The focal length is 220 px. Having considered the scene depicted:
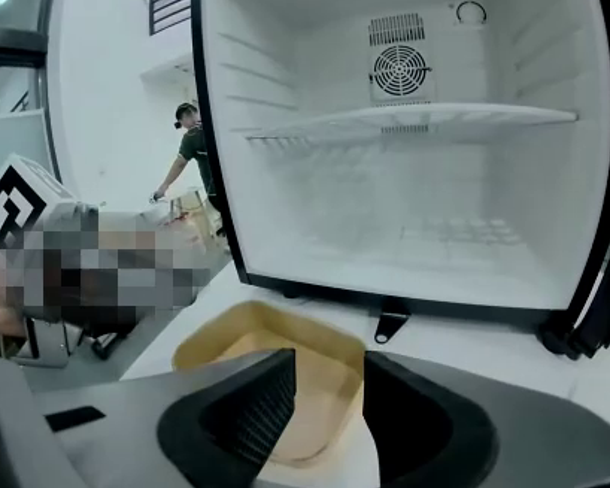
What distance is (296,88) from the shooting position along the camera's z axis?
1.148 ft

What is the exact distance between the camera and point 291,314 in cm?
22.4

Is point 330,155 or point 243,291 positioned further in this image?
point 330,155

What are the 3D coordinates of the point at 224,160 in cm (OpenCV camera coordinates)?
(-9.5, -9.7, 25.1)

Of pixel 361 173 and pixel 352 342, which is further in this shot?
pixel 361 173

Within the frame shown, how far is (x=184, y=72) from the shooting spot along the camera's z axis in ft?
8.66

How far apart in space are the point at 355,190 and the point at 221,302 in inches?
11.68

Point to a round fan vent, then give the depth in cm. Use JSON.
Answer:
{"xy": [397, 64], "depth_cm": 27.3}

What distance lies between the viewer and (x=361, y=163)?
1.229ft

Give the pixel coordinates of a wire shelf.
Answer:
[413, 118]

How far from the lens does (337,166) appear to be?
39.6 centimetres

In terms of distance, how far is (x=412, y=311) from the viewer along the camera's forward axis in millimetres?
214

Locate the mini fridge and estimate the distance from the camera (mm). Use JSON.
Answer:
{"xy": [445, 209], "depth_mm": 335}

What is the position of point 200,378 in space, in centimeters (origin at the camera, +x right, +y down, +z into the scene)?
(-3.7, 4.7, 7.0)

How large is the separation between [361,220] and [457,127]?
22.2 centimetres

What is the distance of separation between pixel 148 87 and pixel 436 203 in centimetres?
371.6

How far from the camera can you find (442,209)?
1.106ft

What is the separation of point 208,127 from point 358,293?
255 mm

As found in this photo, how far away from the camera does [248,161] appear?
0.923ft

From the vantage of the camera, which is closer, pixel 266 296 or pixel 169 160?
pixel 266 296
